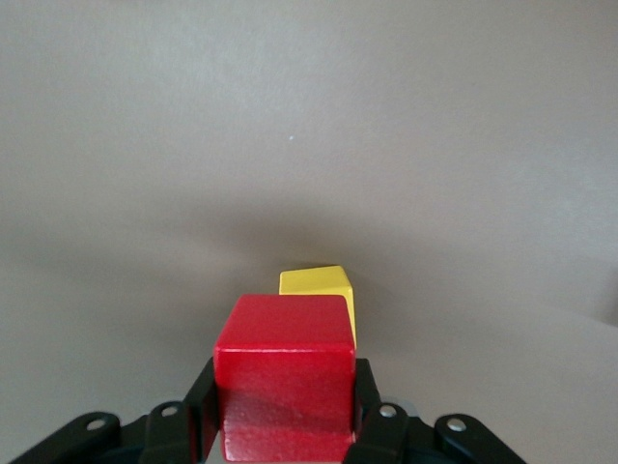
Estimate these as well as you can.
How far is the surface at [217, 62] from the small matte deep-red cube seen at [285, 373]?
0.220 metres
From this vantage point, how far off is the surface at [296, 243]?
0.294 metres
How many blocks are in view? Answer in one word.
Two
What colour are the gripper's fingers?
The gripper's fingers are black.
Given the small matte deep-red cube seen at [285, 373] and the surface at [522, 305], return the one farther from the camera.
the surface at [522, 305]
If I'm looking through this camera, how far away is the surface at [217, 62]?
0.260 metres
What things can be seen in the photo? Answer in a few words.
Red block, yellow block, black gripper, grey surface
